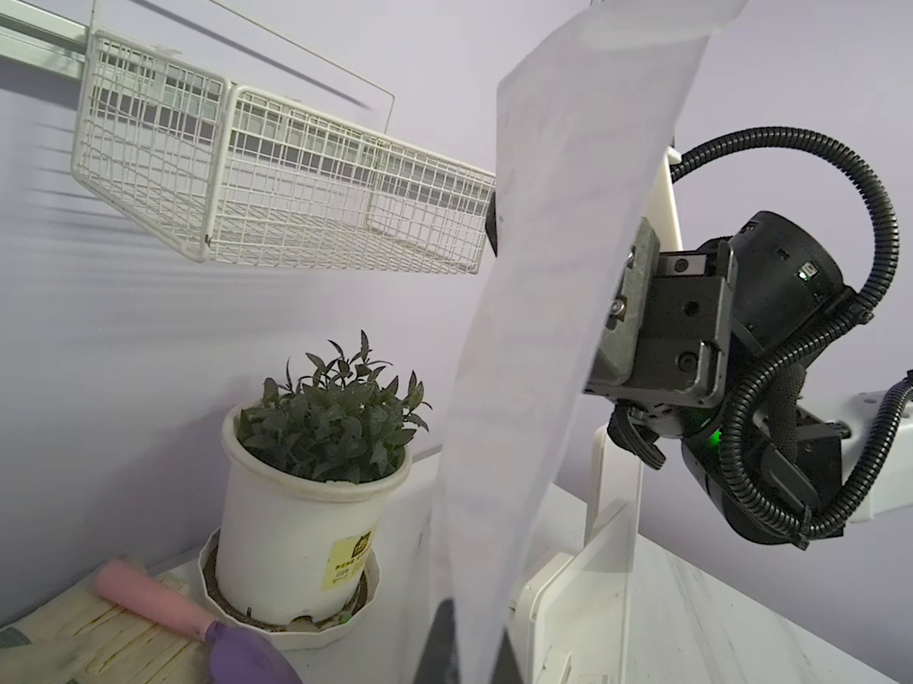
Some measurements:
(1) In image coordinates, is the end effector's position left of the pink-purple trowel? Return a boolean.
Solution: false
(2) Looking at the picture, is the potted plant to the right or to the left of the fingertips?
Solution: left
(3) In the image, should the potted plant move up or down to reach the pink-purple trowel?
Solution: down
